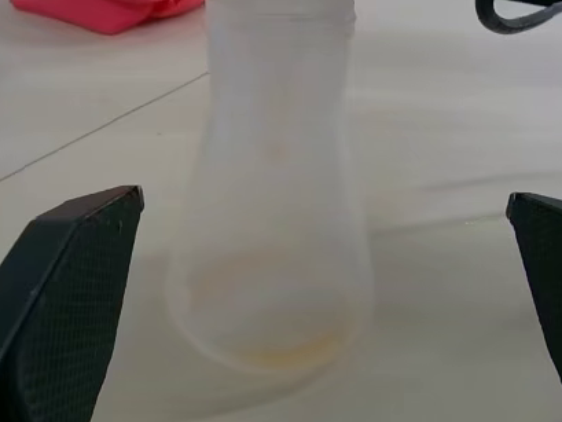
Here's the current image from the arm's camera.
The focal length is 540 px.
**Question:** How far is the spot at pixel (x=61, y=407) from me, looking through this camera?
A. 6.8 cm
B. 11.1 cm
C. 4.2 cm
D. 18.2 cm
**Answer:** A.

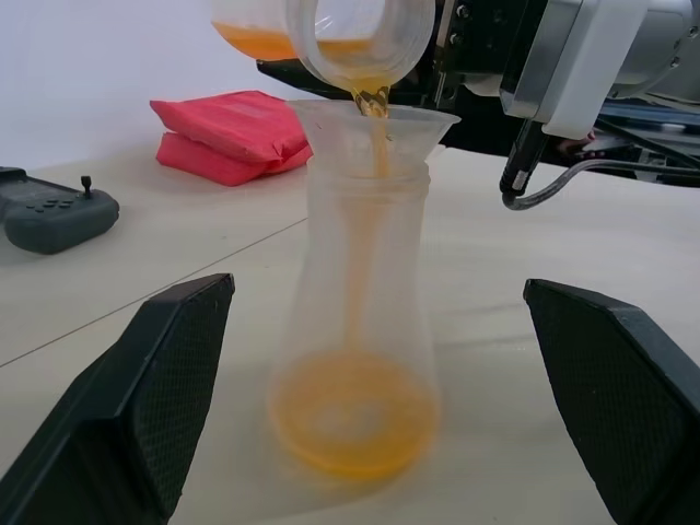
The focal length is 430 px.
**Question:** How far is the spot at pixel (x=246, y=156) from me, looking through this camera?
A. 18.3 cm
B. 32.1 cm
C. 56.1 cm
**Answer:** C.

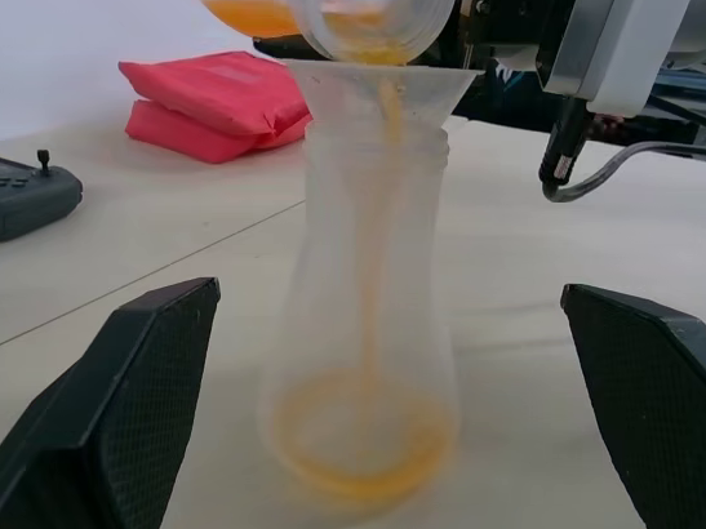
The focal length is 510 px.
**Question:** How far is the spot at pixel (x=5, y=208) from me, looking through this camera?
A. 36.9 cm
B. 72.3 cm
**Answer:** A.

